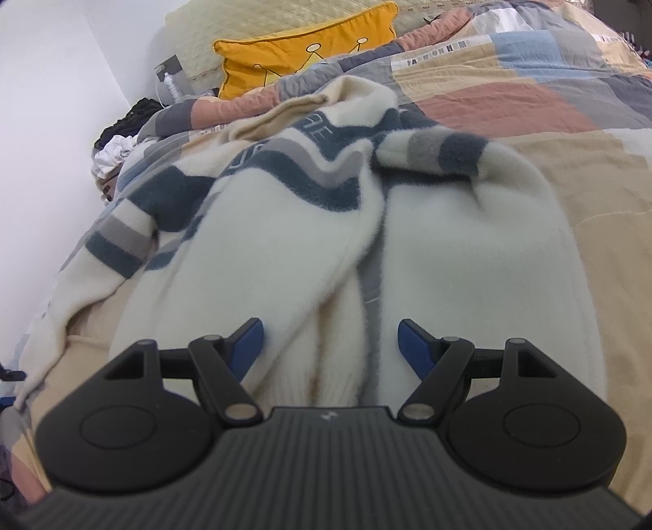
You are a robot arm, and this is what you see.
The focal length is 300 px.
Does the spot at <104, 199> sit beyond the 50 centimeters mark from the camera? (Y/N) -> Y.
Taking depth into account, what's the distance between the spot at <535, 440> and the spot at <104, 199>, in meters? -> About 1.480 meters.
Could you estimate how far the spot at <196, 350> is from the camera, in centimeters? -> About 8.1 centimeters.
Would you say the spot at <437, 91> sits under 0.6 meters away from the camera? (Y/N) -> Y.
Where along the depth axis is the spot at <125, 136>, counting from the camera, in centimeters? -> About 98.0 centimeters.
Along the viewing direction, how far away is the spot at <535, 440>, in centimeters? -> About 4.0 centimeters.
